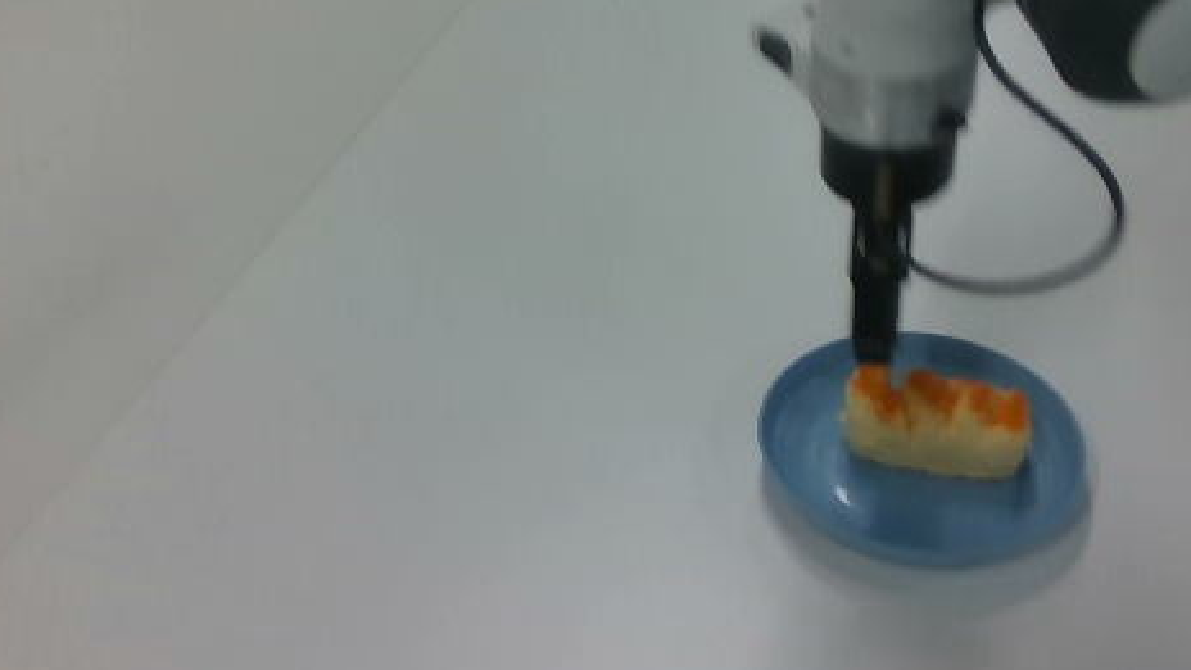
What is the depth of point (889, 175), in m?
0.835
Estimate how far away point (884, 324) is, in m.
0.881
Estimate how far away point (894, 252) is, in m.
0.868
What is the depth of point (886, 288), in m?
0.850
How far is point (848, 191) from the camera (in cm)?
85.5
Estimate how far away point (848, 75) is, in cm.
79.1
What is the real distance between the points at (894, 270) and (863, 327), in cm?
4.9
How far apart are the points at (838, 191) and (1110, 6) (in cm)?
21.2
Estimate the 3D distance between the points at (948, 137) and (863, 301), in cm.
10.1
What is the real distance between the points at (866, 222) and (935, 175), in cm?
4.6
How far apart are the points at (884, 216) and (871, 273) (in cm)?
3.3
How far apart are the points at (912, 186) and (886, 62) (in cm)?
9.3
